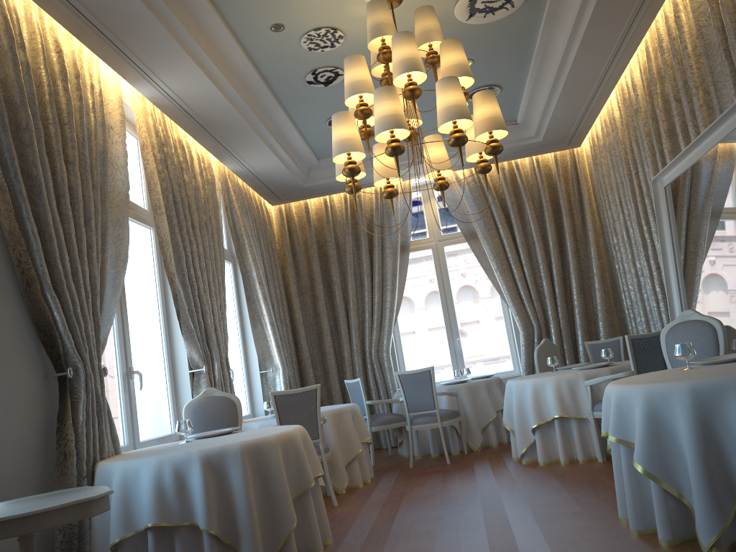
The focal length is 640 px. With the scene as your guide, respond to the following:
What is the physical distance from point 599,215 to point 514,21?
4430mm

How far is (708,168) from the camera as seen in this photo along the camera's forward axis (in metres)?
5.33

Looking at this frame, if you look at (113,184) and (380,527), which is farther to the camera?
(113,184)

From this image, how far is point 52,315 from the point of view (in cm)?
418

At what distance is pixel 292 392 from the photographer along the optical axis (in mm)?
5855

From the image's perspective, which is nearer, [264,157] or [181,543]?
[181,543]

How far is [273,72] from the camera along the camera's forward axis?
659 cm

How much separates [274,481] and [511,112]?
6.37 metres

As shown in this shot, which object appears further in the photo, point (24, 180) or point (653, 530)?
point (24, 180)

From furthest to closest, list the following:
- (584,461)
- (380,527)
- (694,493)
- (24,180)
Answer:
1. (584,461)
2. (380,527)
3. (24,180)
4. (694,493)

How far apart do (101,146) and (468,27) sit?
3.63 metres

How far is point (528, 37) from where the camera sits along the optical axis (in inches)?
264

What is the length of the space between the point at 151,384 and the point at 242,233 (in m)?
2.69

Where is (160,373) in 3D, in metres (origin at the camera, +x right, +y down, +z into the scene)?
(-2.14, 1.01, 6.59)

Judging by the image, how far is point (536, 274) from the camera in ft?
32.1

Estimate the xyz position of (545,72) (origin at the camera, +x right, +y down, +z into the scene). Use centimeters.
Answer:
(207, -237, 746)

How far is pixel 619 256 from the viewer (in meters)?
9.07

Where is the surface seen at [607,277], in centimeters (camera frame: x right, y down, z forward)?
(366, 2, 974)

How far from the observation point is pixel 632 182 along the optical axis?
320 inches

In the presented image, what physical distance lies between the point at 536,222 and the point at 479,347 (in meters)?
7.16

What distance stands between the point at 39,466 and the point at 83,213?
180cm

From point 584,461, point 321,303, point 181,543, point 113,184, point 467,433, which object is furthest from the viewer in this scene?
point 321,303

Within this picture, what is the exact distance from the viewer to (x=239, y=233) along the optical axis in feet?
28.3
